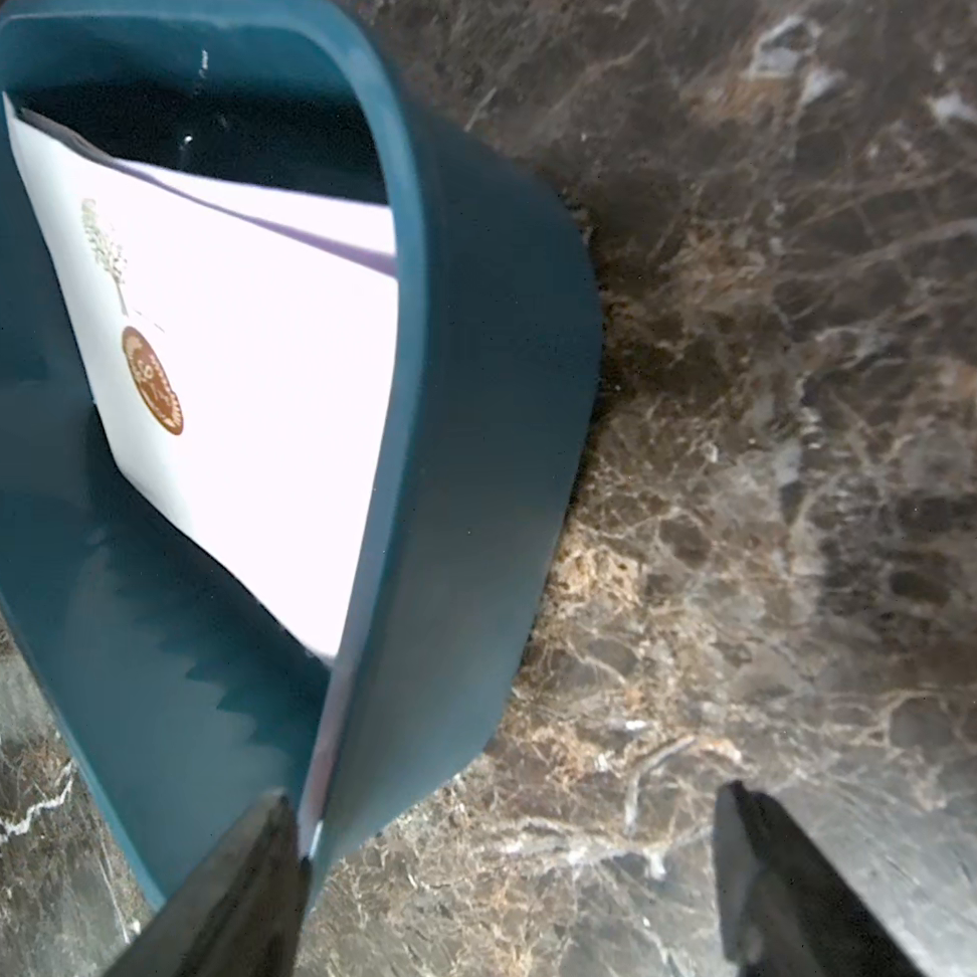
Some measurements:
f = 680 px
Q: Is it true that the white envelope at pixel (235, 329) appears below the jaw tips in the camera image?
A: No.
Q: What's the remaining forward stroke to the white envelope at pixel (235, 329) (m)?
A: 0.08 meters ahead.
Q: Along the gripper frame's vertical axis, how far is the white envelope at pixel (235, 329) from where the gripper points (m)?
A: Go 0.04 meters up.
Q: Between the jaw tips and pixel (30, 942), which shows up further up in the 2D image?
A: In the 2D image, the jaw tips appear further up.
